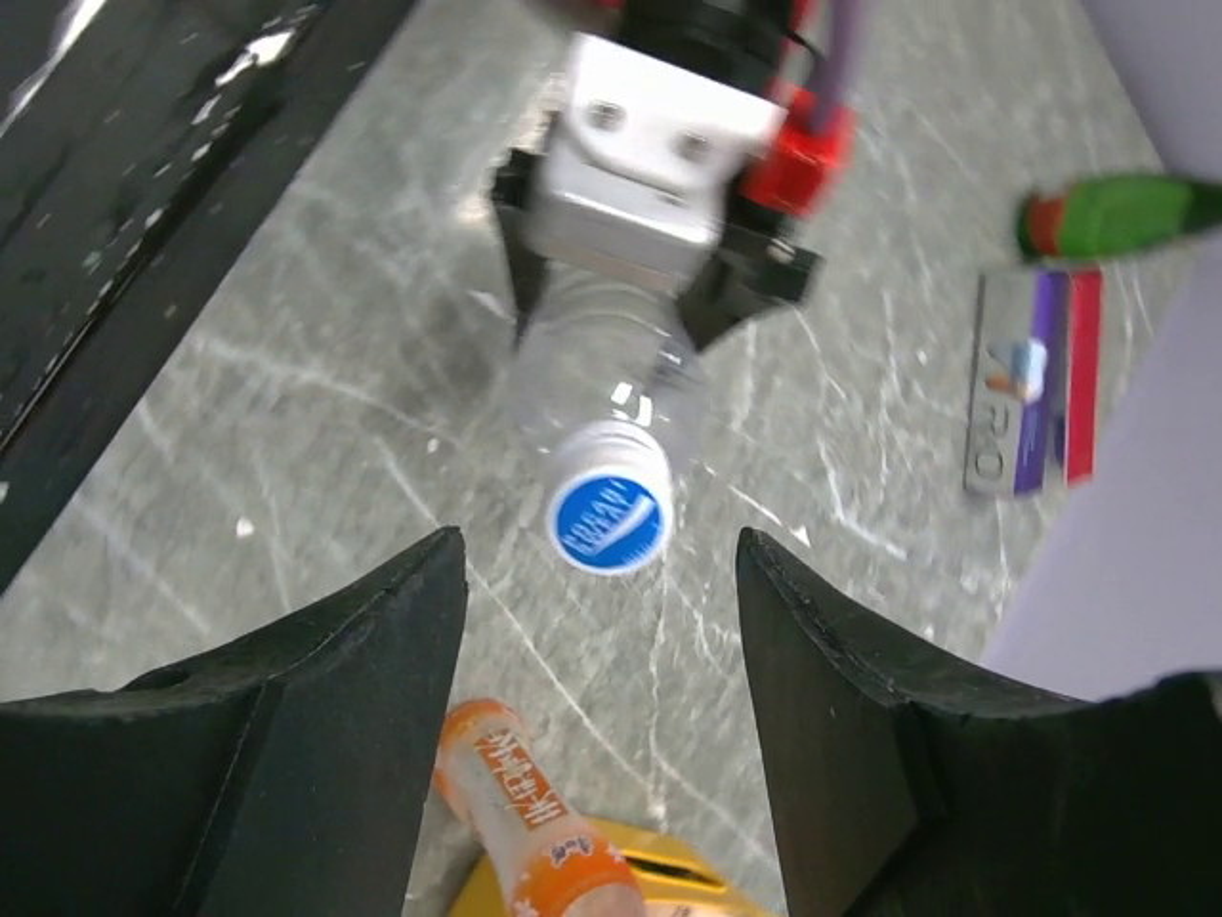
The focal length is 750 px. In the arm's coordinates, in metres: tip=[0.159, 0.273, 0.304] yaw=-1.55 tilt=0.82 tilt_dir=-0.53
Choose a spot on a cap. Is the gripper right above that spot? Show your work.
Cap: at (613, 488)
Spot straight below the gripper: (551, 517)
Gap right in the picture ≈ 0.013 m
Gap up in the picture ≈ 0.007 m
Picture right, in the arm's axes = (cos(yaw), sin(yaw)) = (cos(-1.55), sin(-1.55)) = (0.021, -1.000)
Picture up, in the arm's axes = (-sin(yaw), cos(yaw)) = (1.000, 0.021)
Move = gap right × picture right + gap up × picture up = 0.013 × (0.021, -1.000) + 0.007 × (1.000, 0.021) = (0.007, -0.013) m
New position = tip + move = (0.159, 0.273) + (0.007, -0.013) = (0.166, 0.260) m
Distance to move = √(0.007² + (-0.013)²) = 0.015 m
Lined up (within 0.02 m)? 0.015 < 0.02, so yes
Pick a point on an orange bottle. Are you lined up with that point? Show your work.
Orange bottle: at (558, 868)
Spot straight below the gripper: (551, 517)
Gap right in the picture ≈ 0.047 m
Gap up in the picture ≈ -0.197 m
Picture right, in the arm's axes = (cos(yaw), sin(yaw)) = (cos(-1.55), sin(-1.55)) = (0.021, -1.000)
Picture up, in the arm's axes = (-sin(yaw), cos(yaw)) = (1.000, 0.021)
Move = gap right × picture right + gap up × picture up = 0.047 × (0.021, -1.000) + (-0.197) × (1.000, 0.021) = (-0.196, -0.051) m
New position = tip + move = (0.159, 0.273) + (-0.196, -0.051) = (-0.037, 0.222) m
Distance to move = √((-0.196)² + (-0.051)²) = 0.203 m
Lined up (within 0.02 m)? 0.203 ≥ 0.02, so no
